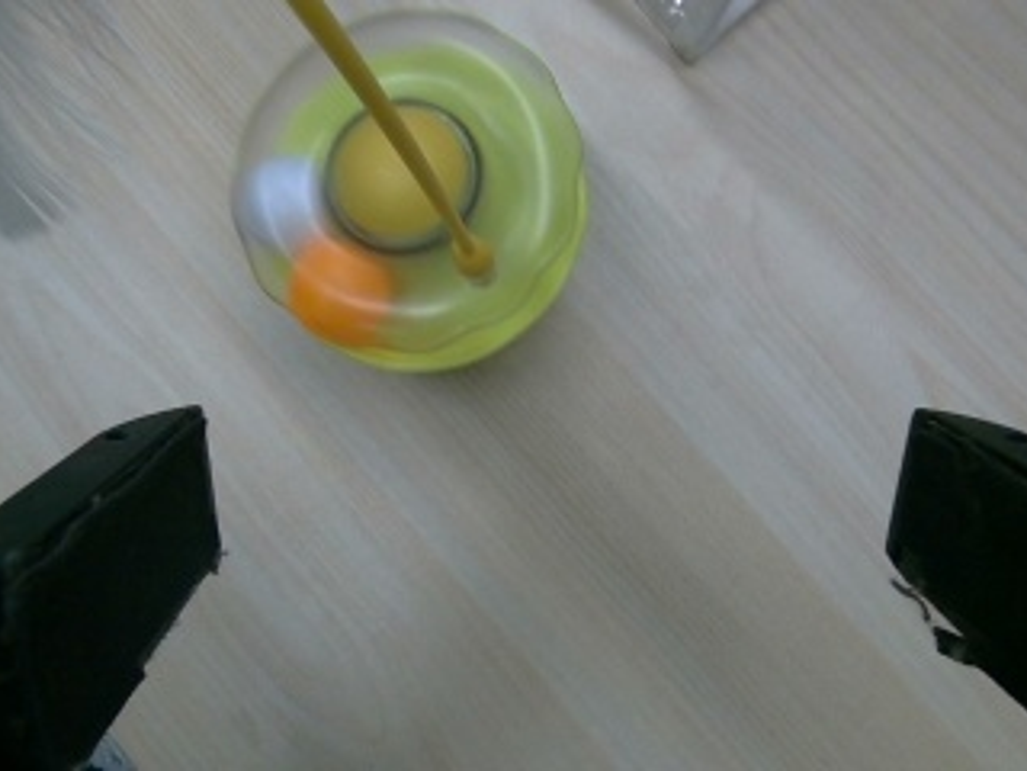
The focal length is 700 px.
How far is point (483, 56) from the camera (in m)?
0.164
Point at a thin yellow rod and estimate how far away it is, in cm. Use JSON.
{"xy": [473, 255], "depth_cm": 16.0}
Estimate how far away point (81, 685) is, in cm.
6.4
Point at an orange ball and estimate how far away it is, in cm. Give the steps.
Location: (341, 290)
Edge pixels: (292, 278), (390, 310)
Apparent size = sqrt((390 - 292)**2 + (310 - 278)**2) = 103 px
True size ~ 2.4 cm
Depth = focal length * true size / apparent size = 700 * 2.4 / 103 = 16.3 cm
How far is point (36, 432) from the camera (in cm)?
21.2
